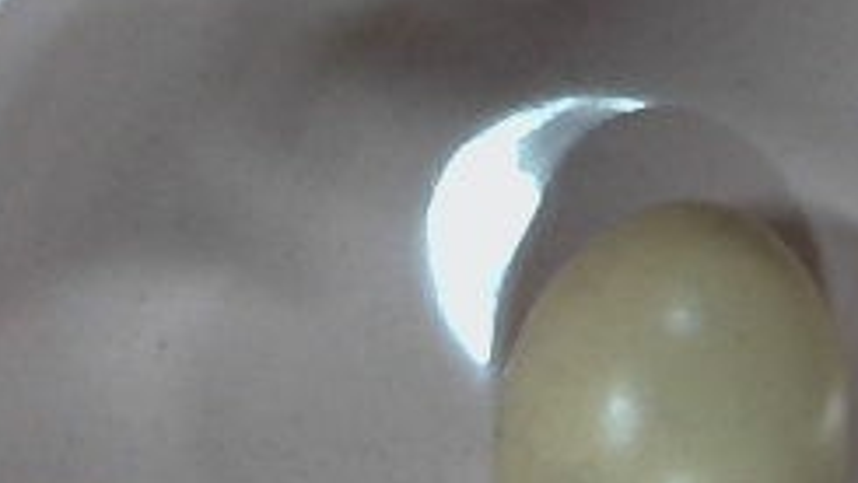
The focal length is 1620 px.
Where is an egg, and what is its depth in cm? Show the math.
Pixel: (667, 428)
Edges: (495, 444), (845, 444)
Apparent span = 845 - 495 = 350 px
Actual span: about 4.1 cm
Distance from the camera = focal length * actual span / apparent span = 1620 * 4.1 / 350 = 19.0 cm
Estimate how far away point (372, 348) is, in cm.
20.9
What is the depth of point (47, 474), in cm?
17.4
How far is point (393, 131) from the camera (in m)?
0.205
